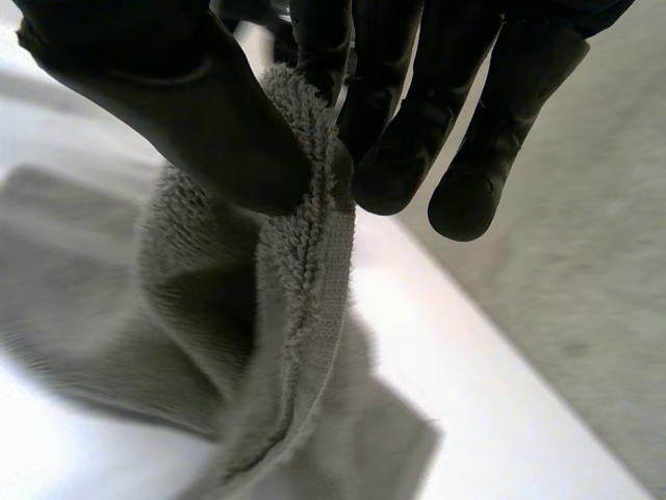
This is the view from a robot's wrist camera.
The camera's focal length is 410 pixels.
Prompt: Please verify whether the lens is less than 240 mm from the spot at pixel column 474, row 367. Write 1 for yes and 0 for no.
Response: 0

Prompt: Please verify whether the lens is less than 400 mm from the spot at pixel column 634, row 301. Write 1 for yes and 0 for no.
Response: 0

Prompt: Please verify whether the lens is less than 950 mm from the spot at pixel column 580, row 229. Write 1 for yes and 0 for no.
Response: 1

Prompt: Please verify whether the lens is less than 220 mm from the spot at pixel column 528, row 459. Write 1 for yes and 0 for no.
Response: 0

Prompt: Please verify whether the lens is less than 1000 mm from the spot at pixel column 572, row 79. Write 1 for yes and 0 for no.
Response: 1

